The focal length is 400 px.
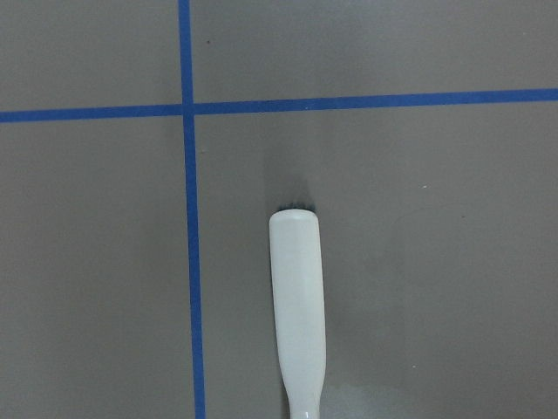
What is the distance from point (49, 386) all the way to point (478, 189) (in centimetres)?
43.9

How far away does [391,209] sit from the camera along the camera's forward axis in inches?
13.80

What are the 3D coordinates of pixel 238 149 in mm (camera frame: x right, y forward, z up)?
(-37, 356, 52)

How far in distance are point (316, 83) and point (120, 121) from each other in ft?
0.58

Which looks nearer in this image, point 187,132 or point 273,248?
point 273,248

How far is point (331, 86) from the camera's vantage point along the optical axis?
34.4 cm

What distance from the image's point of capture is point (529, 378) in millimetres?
355

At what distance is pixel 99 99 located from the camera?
0.36 metres

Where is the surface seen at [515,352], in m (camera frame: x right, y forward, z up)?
(0.207, 0.354, -0.127)

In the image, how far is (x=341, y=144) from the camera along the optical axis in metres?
0.35

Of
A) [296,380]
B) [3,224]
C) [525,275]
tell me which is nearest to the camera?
[296,380]

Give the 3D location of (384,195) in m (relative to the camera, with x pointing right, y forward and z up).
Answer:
(0.091, 0.350, 0.011)

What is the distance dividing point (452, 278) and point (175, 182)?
0.26 m

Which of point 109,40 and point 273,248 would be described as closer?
point 273,248

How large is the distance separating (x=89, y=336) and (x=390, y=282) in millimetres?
286

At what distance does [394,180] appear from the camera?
34.8 cm

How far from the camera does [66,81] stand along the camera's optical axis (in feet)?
1.19

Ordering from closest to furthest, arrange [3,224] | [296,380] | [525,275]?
[296,380]
[525,275]
[3,224]

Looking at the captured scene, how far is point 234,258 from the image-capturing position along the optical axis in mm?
366

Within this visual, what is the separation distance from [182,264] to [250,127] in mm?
139

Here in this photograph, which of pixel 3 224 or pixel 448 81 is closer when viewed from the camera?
pixel 448 81

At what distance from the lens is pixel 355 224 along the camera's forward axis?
35.5 centimetres

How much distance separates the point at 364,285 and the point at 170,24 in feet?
0.93
